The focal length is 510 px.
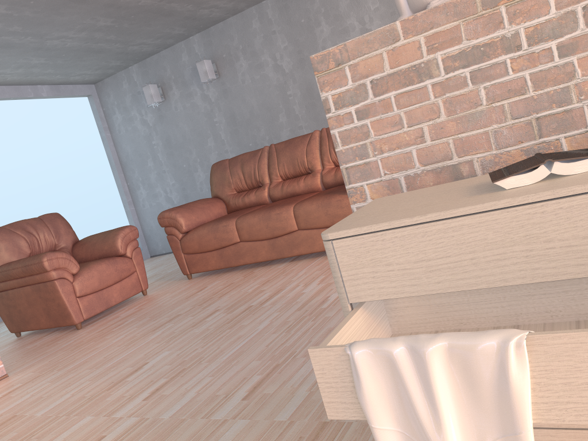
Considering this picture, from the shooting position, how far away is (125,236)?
4.30 metres

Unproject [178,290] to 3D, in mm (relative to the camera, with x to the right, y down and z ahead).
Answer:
(-955, 578, 4222)

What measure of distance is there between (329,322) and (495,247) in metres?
1.53

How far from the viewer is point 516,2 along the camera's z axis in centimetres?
122

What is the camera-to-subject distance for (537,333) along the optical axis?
73 cm

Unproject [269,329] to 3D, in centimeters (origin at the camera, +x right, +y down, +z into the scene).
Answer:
(-12, 54, 255)

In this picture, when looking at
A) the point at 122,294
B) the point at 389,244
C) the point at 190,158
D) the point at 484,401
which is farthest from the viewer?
the point at 190,158

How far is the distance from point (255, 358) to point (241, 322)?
1.98 feet

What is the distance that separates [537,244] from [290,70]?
4909mm

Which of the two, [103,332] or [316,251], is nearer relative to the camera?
[103,332]

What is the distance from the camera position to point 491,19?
1249 millimetres

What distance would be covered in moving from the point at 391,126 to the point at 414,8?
32cm

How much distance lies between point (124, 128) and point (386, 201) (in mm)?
6135

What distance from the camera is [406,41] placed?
1.35 meters

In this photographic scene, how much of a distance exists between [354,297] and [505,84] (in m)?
0.67

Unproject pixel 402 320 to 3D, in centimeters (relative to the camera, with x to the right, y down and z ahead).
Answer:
(26, 24, 121)

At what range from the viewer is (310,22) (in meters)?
5.26

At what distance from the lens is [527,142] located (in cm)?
128

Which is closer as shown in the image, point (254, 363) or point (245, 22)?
point (254, 363)

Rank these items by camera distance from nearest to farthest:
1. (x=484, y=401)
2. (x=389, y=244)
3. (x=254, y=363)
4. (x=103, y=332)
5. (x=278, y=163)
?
(x=484, y=401)
(x=389, y=244)
(x=254, y=363)
(x=103, y=332)
(x=278, y=163)

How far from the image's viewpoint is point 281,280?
11.5ft

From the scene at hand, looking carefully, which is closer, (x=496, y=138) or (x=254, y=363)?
(x=496, y=138)

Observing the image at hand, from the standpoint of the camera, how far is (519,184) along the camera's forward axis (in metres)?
0.98
